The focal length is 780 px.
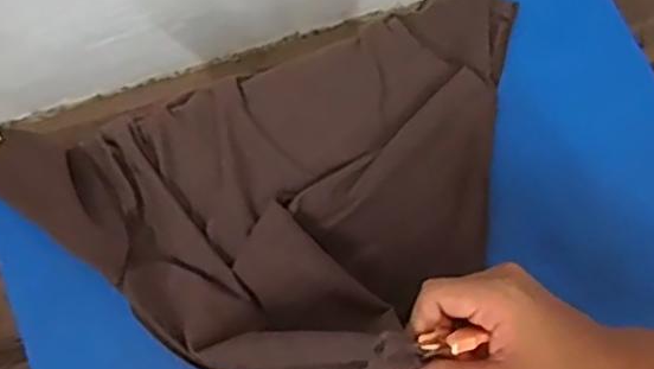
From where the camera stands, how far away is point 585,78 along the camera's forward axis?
2.656ft

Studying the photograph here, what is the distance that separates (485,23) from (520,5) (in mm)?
46

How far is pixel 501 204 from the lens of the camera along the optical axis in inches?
30.16

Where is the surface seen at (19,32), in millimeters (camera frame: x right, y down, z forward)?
(-565, -275, 1579)

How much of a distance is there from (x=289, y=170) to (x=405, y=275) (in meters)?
0.165

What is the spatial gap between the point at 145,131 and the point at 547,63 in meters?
0.427

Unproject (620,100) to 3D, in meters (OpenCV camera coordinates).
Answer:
(0.308, -0.088, 0.799)

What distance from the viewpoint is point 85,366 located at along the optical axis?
2.501 ft

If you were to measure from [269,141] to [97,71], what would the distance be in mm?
1016

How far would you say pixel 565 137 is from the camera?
789mm

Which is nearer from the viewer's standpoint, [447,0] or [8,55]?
[447,0]

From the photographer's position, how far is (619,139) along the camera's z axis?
2.559 feet

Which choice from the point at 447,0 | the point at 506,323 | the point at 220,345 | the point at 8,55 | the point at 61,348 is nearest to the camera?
the point at 506,323

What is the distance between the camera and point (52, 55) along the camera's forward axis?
1659 mm

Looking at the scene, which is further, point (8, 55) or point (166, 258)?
point (8, 55)

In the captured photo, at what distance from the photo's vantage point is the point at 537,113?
2.630ft

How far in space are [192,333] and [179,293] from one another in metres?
0.041

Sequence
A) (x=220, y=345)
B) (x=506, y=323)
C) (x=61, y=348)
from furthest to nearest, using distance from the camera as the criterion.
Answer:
(x=61, y=348) → (x=220, y=345) → (x=506, y=323)

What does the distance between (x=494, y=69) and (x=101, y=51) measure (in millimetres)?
1086

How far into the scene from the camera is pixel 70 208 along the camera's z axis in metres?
0.779

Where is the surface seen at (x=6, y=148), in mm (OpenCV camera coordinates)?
(-319, -32, 840)

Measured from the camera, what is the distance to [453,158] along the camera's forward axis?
31.03 inches
